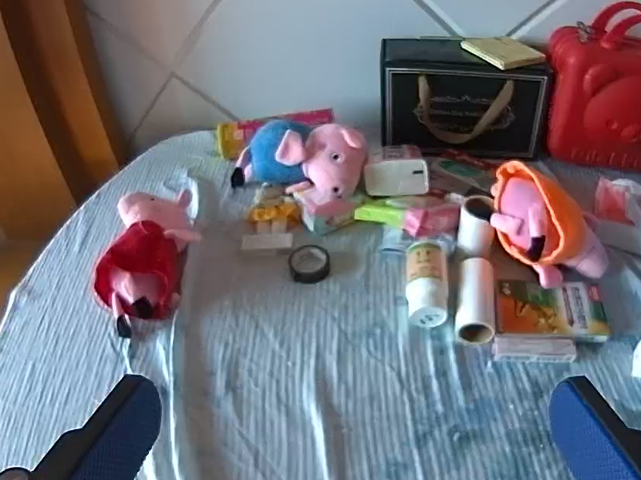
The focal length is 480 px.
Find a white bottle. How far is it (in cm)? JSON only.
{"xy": [426, 280], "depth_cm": 57.1}
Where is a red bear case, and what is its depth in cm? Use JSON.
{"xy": [612, 92], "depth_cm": 66.7}
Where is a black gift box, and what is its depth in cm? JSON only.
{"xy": [461, 95], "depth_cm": 74.0}
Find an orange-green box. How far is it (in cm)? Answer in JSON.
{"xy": [551, 320], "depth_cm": 55.0}
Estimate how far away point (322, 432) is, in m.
0.479
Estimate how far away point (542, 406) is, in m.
0.489
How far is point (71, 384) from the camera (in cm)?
51.8
